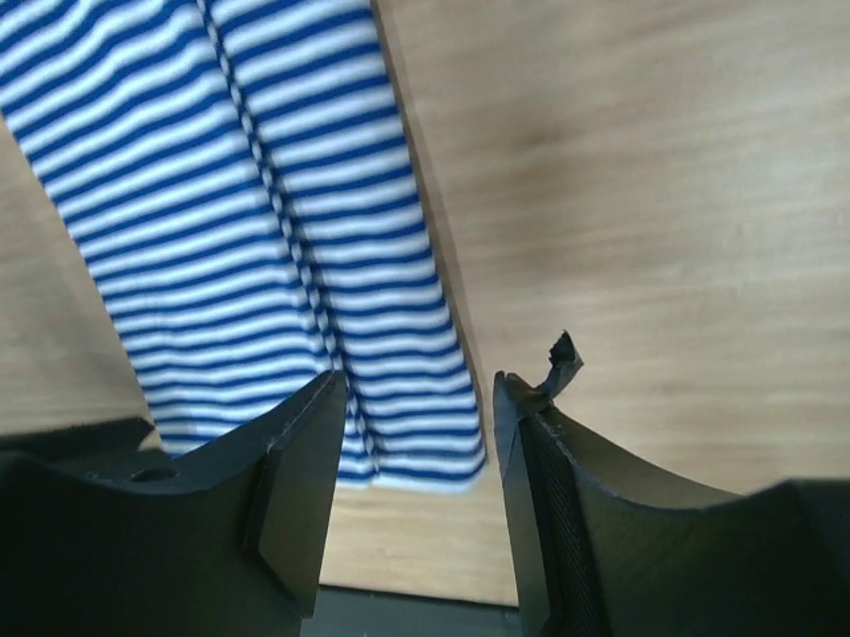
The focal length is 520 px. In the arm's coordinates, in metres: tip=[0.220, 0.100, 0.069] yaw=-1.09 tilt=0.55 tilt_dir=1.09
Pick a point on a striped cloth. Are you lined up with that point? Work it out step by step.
Striped cloth: at (214, 145)
Spot straight below the gripper: (470, 305)
Offset right in the image: about -0.089 m
Offset up in the image: about 0.058 m
Image right, in the arm's axes = (cos(yaw), sin(yaw)) = (cos(-1.09), sin(-1.09)) = (0.462, -0.887)
Image up, in the arm's axes = (-sin(yaw), cos(yaw)) = (0.887, 0.462)
Move = offset right * image right + offset up * image up = -0.089 * (0.462, -0.887) + 0.058 * (0.887, 0.462) = (0.010, 0.106) m
Goal = tip + move = (0.220, 0.100) + (0.010, 0.106) = (0.230, 0.206) m
Length of the move = sqrt(0.010^2 + 0.106^2) = 0.106 m
Lined up (within 0.02 m)? 0.106 >= 0.02, so no
